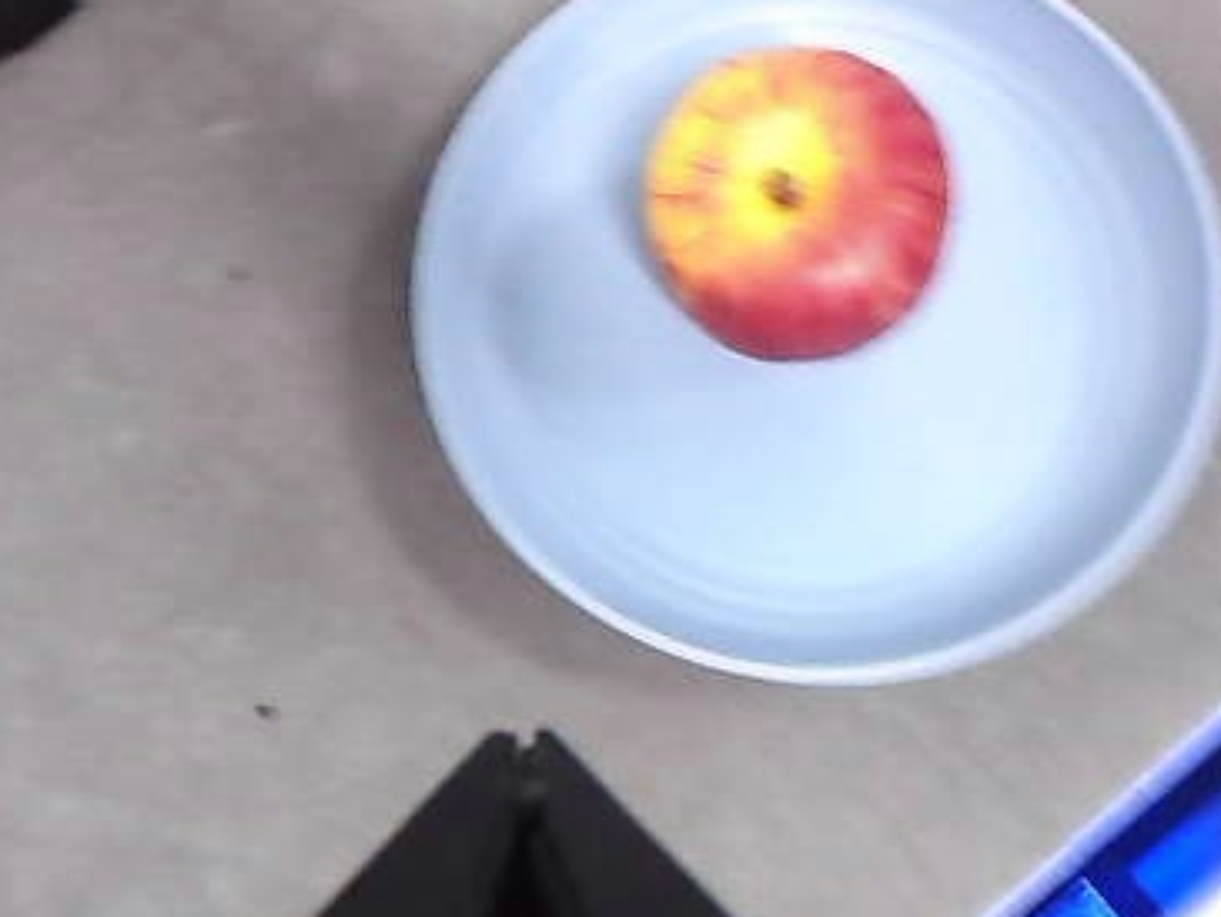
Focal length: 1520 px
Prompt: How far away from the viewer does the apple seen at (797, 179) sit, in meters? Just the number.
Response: 0.348

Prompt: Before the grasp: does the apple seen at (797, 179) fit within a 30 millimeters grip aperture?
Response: No.

